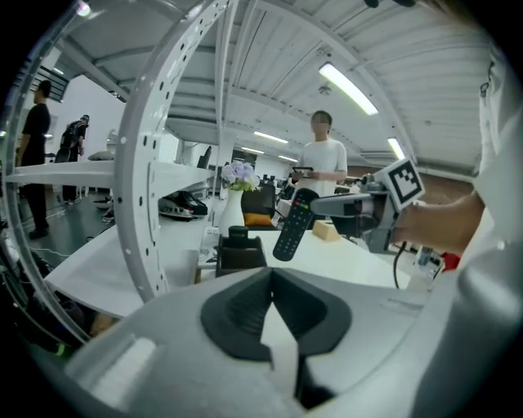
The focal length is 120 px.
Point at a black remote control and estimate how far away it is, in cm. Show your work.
Location: (293, 224)
Opposite edges: (284, 220), (305, 229)
Size in the image = sqrt((305 - 284)^2 + (229 - 220)^2) = 23 px
Physical size: about 4.4 cm
Distance from the camera = focal length * physical size / size in the image = 120 * 4.4 / 23 = 23.0 cm
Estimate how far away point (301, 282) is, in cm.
8.0
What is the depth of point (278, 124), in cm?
341.4
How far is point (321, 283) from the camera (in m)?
0.070
